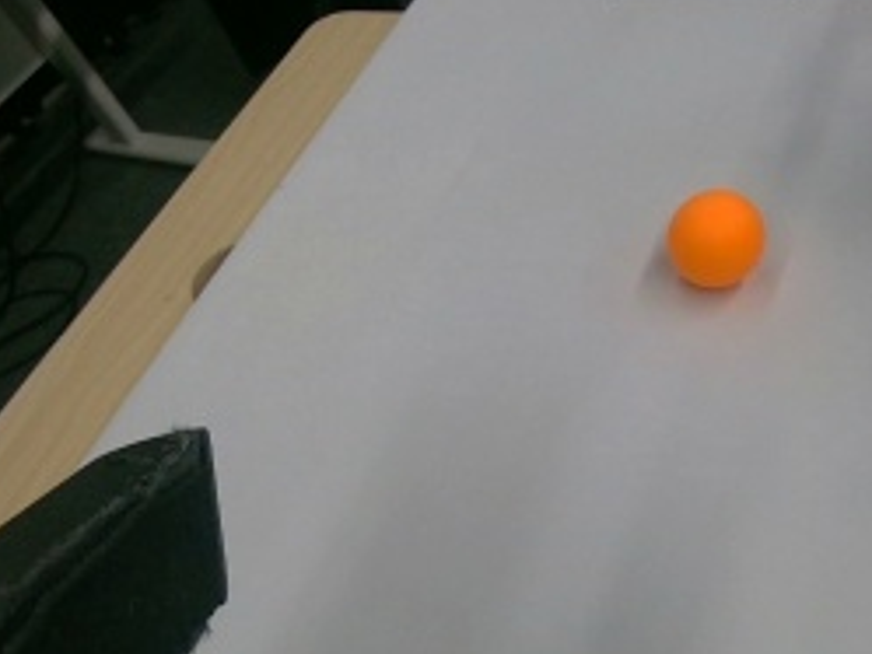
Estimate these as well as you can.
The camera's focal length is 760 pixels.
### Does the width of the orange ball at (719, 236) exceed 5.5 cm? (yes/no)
no

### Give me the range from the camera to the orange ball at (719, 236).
11.9 in

